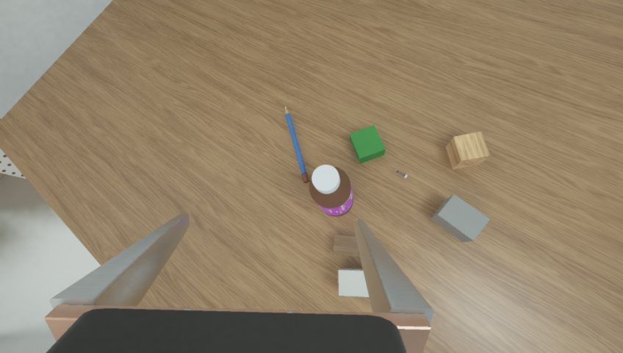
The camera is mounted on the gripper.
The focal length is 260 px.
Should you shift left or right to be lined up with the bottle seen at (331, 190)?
right
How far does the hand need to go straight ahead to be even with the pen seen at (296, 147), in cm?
26.9cm
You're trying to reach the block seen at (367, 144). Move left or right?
right
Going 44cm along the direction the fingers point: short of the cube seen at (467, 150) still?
no
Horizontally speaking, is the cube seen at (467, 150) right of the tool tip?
yes
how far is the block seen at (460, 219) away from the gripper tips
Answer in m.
0.260m
